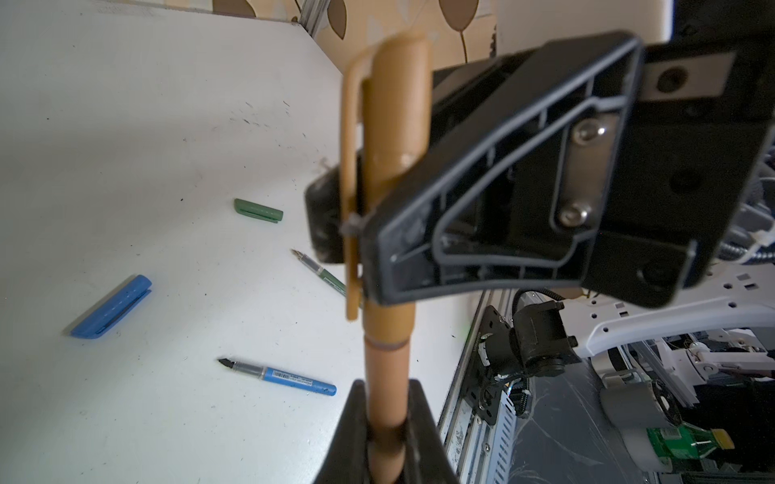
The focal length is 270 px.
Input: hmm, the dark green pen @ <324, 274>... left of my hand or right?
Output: Left
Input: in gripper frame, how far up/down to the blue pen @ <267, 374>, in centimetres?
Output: 14.4 cm down
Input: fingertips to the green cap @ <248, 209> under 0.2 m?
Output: No
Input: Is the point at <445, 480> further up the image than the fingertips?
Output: No
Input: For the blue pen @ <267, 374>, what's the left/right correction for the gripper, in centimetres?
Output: 11.7 cm left
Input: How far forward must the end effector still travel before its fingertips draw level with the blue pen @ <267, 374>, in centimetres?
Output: Approx. 12.6 cm
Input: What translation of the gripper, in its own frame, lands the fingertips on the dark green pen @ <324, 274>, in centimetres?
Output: 7.9 cm left, 11.1 cm down, 24.1 cm forward
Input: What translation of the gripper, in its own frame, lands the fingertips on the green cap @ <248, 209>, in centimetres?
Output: 16.9 cm left, 3.1 cm down, 25.9 cm forward
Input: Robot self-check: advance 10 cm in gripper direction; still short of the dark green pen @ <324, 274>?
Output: Yes
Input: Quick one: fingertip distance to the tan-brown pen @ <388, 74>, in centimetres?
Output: Approx. 9.1 cm
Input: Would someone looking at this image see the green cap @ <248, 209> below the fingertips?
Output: No
